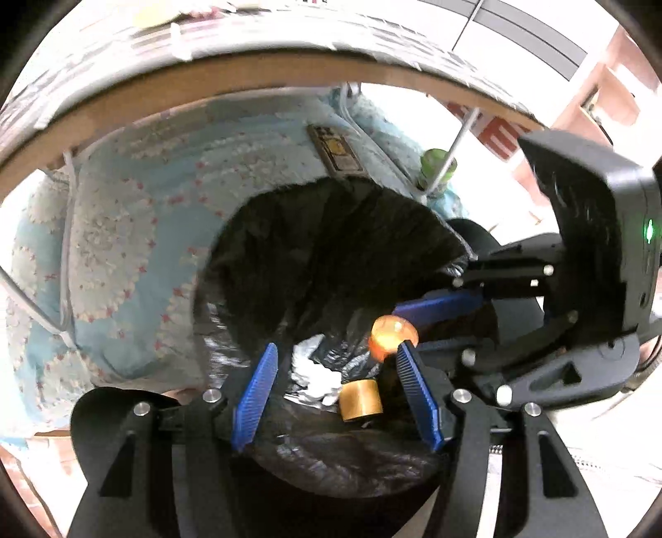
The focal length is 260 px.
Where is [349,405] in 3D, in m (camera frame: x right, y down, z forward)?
(0.013, 0.130, 0.251)

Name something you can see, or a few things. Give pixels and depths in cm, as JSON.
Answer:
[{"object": "small tan cylinder", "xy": [360, 399], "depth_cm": 25.2}, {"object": "flat brown packet", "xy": [335, 149], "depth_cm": 43.6}, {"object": "black trash bag", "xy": [331, 256], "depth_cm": 21.7}, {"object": "thin metal leg", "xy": [450, 158], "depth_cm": 35.5}, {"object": "light blue patterned blanket", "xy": [136, 232], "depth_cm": 26.7}, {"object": "crumpled white tissue", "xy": [314, 376], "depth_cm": 26.0}]

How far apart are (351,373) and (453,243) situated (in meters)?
0.174

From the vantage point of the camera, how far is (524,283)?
0.430 feet

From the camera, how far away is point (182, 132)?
1.136ft

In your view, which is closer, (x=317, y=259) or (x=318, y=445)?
(x=318, y=445)

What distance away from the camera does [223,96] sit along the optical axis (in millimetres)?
416

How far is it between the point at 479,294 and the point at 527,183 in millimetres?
1790

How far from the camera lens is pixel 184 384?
246 mm

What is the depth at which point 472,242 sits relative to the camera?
332 mm

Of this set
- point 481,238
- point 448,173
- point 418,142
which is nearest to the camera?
point 481,238

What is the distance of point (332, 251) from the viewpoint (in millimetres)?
215

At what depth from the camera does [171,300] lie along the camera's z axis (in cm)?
26.4

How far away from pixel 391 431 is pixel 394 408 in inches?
2.08

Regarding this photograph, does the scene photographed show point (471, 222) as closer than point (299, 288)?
No

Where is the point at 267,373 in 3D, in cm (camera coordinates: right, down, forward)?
(-2.9, 3.7, 9.9)

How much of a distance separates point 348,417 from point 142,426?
0.227 meters

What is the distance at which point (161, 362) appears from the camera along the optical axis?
0.243 m
